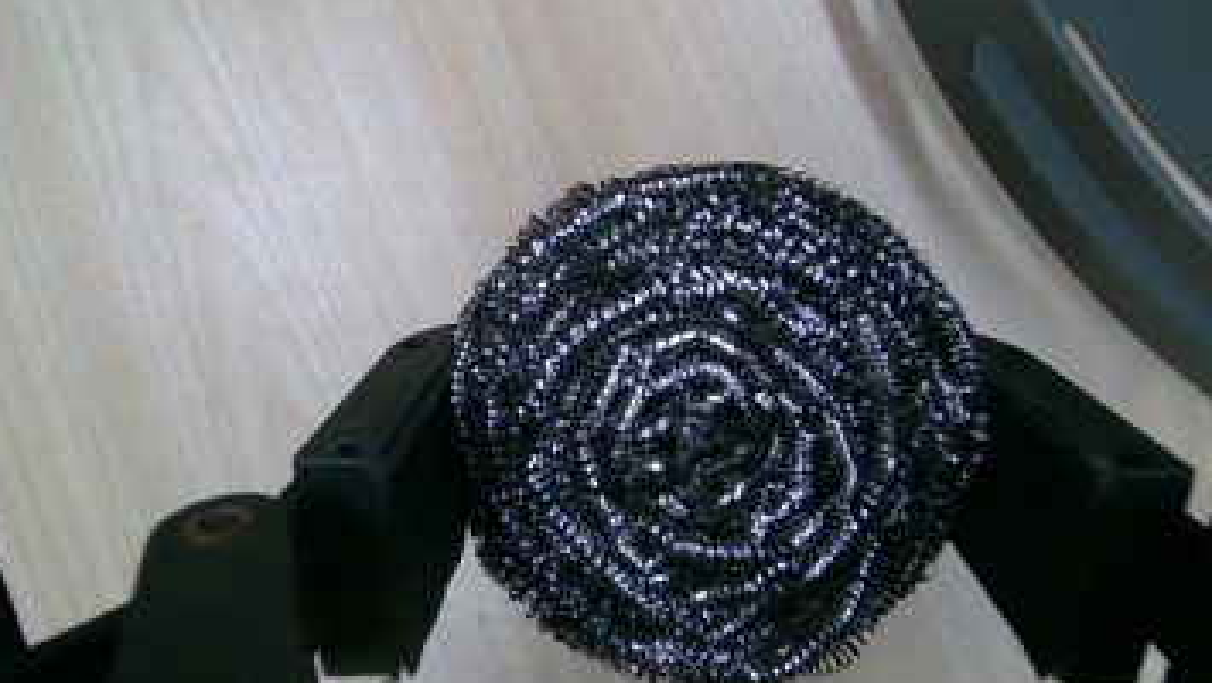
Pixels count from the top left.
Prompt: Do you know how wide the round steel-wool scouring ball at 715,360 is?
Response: 0.056 m

